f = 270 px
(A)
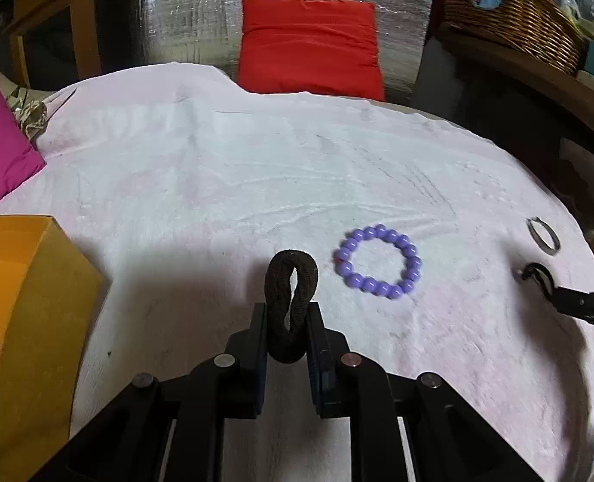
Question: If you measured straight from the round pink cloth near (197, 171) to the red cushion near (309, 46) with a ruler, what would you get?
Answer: Just about 0.566 meters.

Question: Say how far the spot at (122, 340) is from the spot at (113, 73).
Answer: About 0.631 meters apart.

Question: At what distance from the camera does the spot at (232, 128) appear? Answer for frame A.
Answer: The spot at (232, 128) sits about 0.324 meters away.

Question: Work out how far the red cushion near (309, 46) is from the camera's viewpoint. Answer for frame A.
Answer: Around 0.564 meters.

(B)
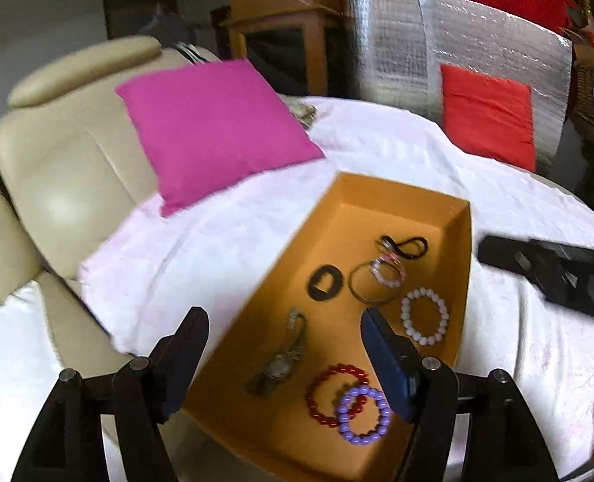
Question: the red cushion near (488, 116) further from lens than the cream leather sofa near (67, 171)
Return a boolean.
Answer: true

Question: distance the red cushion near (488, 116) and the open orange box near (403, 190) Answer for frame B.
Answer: 0.744 meters or so.

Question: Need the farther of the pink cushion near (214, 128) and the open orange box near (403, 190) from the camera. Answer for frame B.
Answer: It's the pink cushion.

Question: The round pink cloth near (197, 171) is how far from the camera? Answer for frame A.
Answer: About 0.245 meters from the camera.

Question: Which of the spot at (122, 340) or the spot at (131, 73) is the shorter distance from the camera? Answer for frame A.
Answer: The spot at (122, 340) sits closer.

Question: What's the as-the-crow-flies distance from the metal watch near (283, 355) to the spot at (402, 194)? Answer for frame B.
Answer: Somewhere around 0.267 meters.

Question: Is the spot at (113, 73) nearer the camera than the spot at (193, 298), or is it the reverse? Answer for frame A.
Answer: The spot at (193, 298).

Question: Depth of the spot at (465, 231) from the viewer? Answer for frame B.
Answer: Maybe 0.289 meters.

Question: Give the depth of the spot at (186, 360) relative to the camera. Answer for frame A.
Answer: I'd say 0.126 meters.

